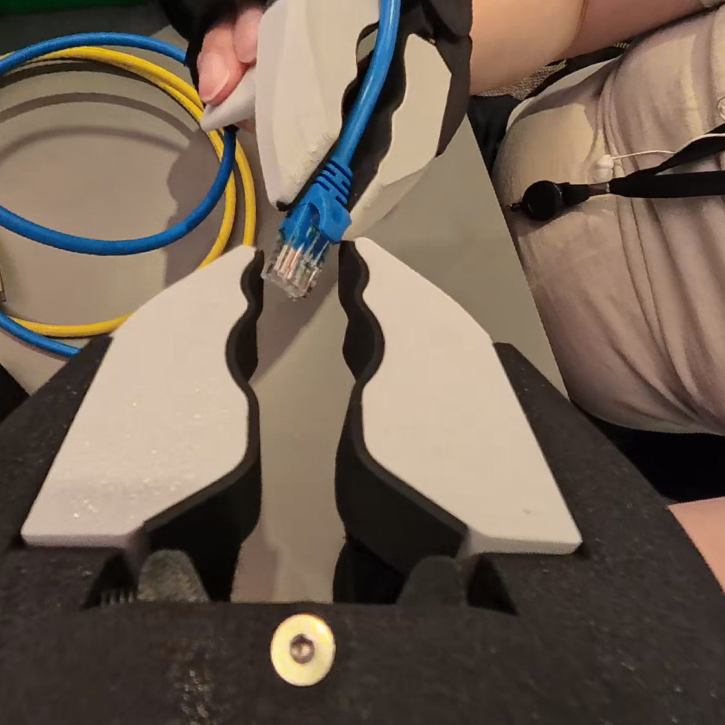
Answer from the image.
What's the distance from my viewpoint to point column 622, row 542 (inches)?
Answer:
2.8
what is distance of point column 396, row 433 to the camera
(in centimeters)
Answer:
8.0
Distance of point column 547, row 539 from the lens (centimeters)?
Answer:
7.0
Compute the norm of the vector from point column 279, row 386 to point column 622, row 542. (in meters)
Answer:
0.238
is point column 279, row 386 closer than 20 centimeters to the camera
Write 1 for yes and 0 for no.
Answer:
0
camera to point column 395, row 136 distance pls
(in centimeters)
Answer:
14.5
